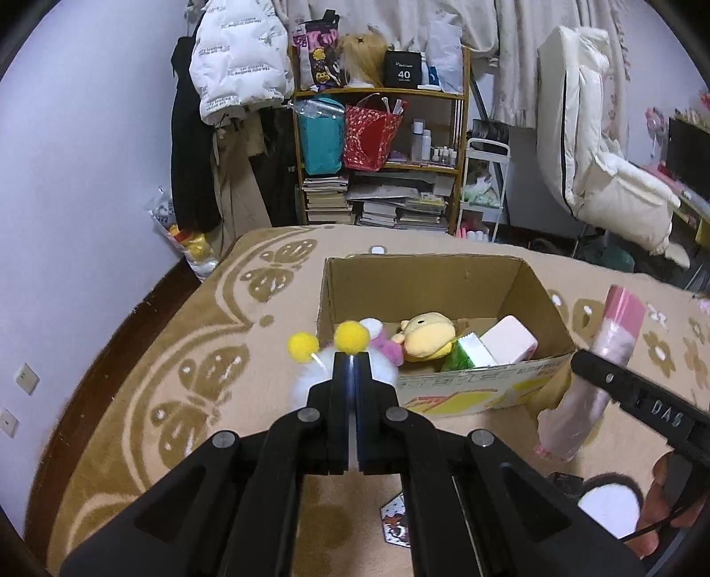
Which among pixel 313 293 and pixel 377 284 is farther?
pixel 313 293

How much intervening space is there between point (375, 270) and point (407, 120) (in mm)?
1049

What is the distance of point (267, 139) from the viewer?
1.036 metres

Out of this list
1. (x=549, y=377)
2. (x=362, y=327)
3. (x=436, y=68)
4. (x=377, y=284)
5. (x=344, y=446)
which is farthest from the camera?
(x=436, y=68)

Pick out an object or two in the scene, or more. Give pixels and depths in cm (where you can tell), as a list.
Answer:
- box (444, 284): 31.8 cm
- white fluffy toy (317, 377)
- yellow plush (428, 335): 25.6 cm

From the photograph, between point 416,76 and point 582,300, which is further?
point 416,76

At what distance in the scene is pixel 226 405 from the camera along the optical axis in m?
0.273

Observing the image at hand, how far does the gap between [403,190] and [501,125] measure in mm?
533

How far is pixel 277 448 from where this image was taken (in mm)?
60

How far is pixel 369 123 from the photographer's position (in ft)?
2.832

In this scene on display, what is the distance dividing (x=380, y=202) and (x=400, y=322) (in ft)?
2.977

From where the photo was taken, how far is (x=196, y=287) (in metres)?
1.244

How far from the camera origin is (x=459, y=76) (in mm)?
754

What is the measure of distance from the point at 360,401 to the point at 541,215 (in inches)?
65.53

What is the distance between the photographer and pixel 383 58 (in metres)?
0.779

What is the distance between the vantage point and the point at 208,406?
0.919ft

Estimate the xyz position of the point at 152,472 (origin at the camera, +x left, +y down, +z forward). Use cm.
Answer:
(23.1, 21.2, 19.9)

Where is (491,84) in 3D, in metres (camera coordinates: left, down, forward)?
(-0.671, -0.978, 0.903)
